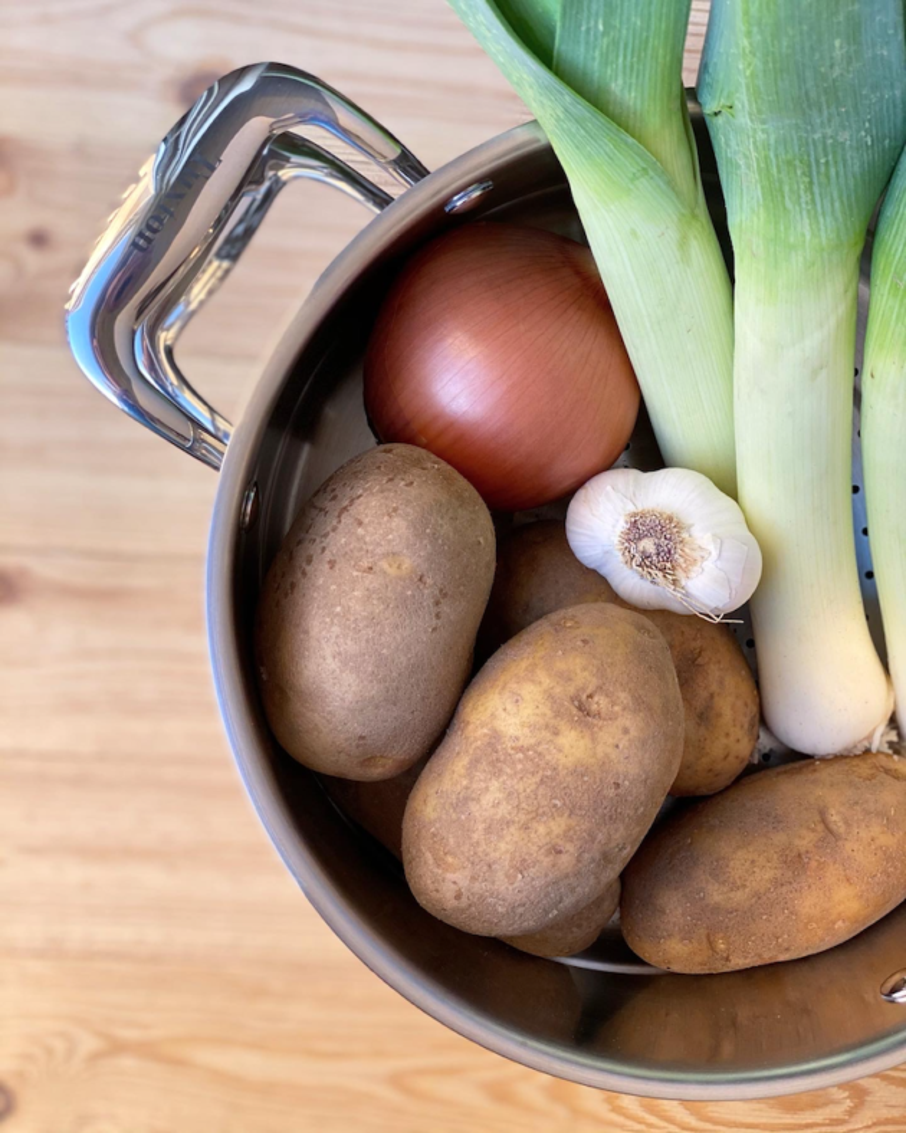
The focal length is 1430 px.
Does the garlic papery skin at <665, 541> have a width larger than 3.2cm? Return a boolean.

true

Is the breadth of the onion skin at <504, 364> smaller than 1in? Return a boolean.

false

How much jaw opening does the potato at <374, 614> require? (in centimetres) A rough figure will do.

Roughly 6cm.

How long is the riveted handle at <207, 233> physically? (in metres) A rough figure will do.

My estimate is 0.11m.

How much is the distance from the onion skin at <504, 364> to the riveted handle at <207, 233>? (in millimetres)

I'd say 93mm.

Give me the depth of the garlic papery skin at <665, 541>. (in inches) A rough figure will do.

The camera is 17in from the garlic papery skin at <665, 541>.

